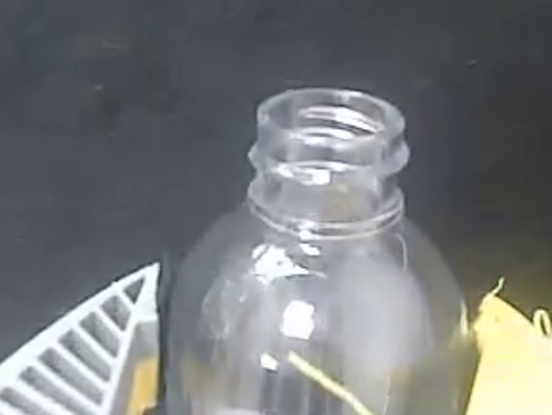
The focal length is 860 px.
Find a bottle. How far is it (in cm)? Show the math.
Pixel: (316, 276)
Edges: (168, 364), (473, 364)
Size in pixels = 473 - 168 = 305 px
Real size: about 4.1 cm
Distance = focal length * real size / size in pixels = 860 * 4.1 / 305 = 11.6 cm
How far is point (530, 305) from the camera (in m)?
0.196
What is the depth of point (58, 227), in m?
0.205
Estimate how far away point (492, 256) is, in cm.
19.6
